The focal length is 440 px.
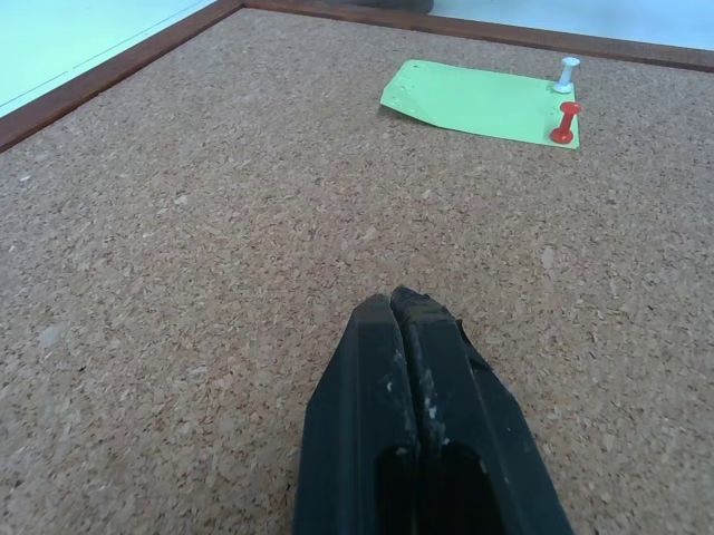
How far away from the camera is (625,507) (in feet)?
0.262

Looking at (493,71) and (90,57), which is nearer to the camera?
(493,71)

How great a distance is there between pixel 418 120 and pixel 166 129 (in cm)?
9.7

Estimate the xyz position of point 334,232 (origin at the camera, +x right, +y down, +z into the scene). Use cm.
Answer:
(-0.6, -1.1, 12.9)

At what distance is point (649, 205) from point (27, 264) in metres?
0.185

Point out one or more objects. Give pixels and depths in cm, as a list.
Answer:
- red pushpin (566, 122): 15.3 cm

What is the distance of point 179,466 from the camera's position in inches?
3.36

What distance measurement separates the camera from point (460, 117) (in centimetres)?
17.1

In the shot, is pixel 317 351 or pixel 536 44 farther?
pixel 536 44

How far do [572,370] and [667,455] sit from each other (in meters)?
0.023

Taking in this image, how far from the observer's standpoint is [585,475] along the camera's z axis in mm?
84

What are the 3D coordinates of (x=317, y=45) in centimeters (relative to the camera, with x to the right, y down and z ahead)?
(-2.0, -11.4, 22.0)

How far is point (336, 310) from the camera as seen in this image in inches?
4.33

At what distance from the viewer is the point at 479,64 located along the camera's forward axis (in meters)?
0.202

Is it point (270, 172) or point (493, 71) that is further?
point (493, 71)

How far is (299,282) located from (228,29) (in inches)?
7.39

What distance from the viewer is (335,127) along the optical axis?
16.7 cm

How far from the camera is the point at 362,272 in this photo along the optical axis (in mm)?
118
